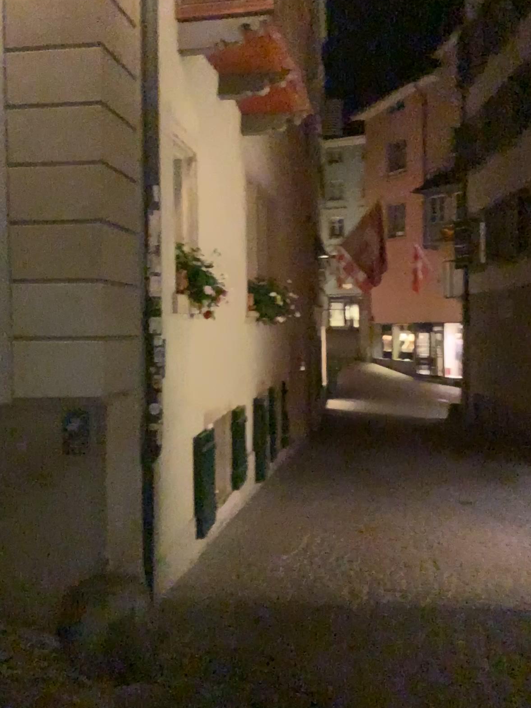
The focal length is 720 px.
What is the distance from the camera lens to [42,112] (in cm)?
385

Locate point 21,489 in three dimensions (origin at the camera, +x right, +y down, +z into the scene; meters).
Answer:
(-1.32, 0.73, 3.92)

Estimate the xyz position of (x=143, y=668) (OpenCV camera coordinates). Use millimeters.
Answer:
(-628, 1621, 3788)

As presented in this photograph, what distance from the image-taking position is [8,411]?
12.9 ft

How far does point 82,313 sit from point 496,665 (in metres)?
2.89

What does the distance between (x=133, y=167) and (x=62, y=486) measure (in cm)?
187

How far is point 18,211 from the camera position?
12.8ft

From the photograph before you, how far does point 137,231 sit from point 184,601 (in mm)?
2407

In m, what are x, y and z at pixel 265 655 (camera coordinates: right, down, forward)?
(0.00, 1.61, 3.95)

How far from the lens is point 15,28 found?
3834 millimetres

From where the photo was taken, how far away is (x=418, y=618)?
4.52 m

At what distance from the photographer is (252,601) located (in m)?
4.78

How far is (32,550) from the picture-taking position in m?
3.95

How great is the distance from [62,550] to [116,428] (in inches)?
28.0

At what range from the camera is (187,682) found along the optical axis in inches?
142

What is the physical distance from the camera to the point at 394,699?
11.4 feet
